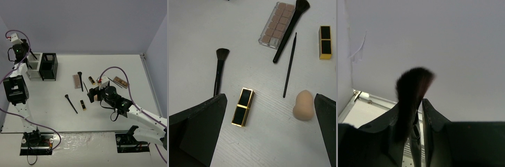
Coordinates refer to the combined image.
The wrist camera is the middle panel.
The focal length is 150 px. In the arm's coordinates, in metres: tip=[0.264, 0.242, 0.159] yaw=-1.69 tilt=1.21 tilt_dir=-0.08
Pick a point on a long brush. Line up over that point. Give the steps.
Long brush: at (288, 30)
Where the gripper would land: (279, 114)
Offset right in the picture: about 0.026 m
Offset up in the picture: about 0.193 m
Picture right, in the arm's axes = (cos(yaw), sin(yaw)) = (cos(-1.69), sin(-1.69)) = (-0.119, -0.993)
Picture up, in the arm's axes = (-sin(yaw), cos(yaw)) = (0.993, -0.119)
Move = offset right * picture right + offset up * picture up = 0.026 * (-0.119, -0.993) + 0.193 * (0.993, -0.119) = (0.189, -0.049) m
Target = tip + move = (0.264, 0.242) + (0.189, -0.049) = (0.453, 0.193) m
Distance to move = sqrt(0.189^2 + (-0.049)^2) = 0.195 m
Lined up before the move (within 0.02 m)? 0.195 >= 0.02, so no
